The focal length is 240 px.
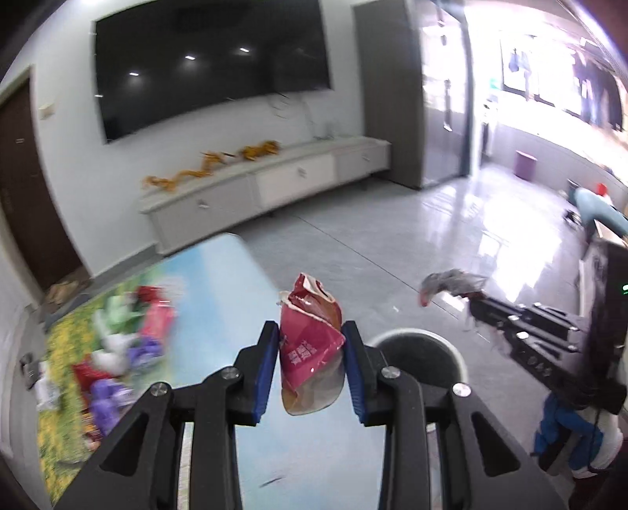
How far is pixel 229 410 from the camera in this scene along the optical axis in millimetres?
63

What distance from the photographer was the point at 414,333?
502mm

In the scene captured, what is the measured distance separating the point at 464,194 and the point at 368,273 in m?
1.447

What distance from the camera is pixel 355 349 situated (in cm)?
9.3

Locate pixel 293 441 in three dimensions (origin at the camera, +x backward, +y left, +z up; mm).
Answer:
(-194, 17, -177)

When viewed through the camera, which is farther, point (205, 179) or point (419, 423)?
point (205, 179)

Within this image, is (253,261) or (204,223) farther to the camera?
(204,223)

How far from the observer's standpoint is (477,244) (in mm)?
1176

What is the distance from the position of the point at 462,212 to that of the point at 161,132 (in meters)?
2.078

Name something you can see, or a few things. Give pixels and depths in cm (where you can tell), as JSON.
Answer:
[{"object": "pink-red snack bag", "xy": [310, 345], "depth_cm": 10.5}, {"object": "wall TV", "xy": [212, 62]}, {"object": "white-rimmed trash bin", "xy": [420, 353], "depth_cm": 51.3}, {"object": "white TV cabinet", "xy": [267, 188], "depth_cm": 137.1}, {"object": "table", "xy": [219, 298], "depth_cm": 36.7}]

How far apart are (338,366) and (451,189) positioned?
2277mm

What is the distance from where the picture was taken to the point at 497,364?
614mm

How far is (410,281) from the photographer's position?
3.316ft

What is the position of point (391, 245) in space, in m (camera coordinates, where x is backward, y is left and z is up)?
(-1.234, -0.429, 0.102)

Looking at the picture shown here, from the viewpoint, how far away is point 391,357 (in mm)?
532

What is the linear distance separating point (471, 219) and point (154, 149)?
2104 millimetres

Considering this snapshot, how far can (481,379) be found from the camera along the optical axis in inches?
23.32

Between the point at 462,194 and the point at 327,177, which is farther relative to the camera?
the point at 462,194
